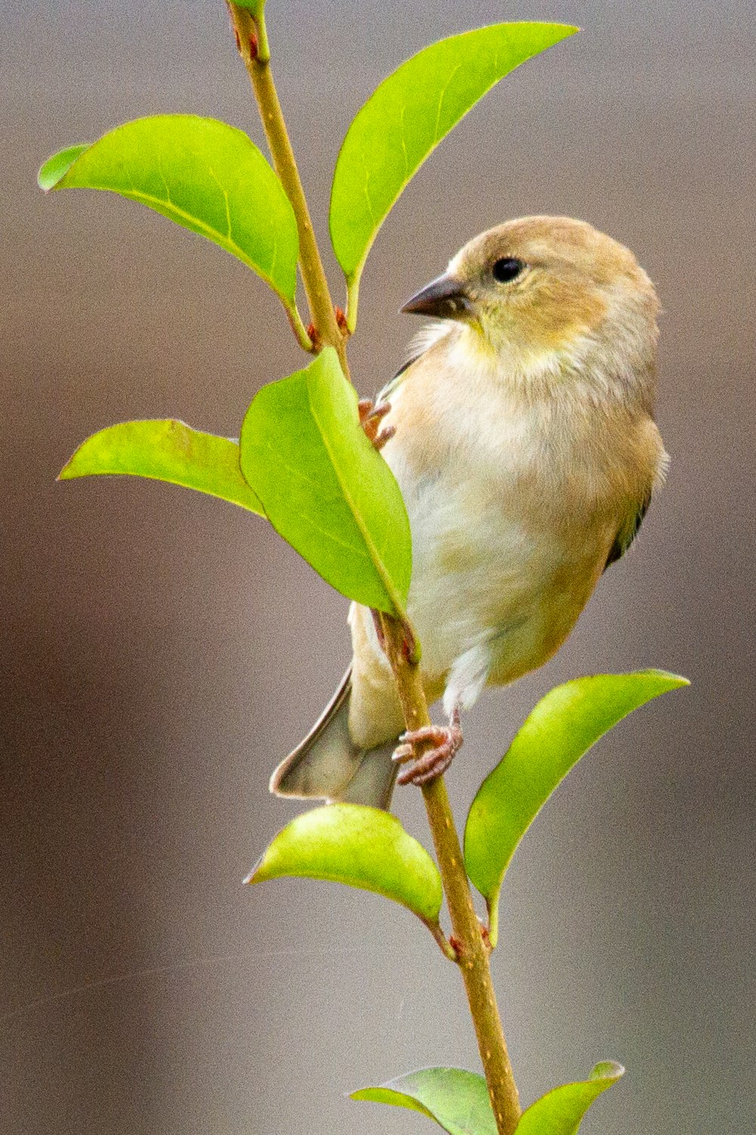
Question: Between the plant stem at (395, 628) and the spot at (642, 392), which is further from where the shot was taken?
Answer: The spot at (642, 392)

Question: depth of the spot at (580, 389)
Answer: ~34.9 cm

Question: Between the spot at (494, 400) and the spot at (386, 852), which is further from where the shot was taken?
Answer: The spot at (494, 400)

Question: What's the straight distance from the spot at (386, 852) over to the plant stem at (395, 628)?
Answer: ~3.2 cm

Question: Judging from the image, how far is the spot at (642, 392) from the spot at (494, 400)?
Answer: ~3.5 cm

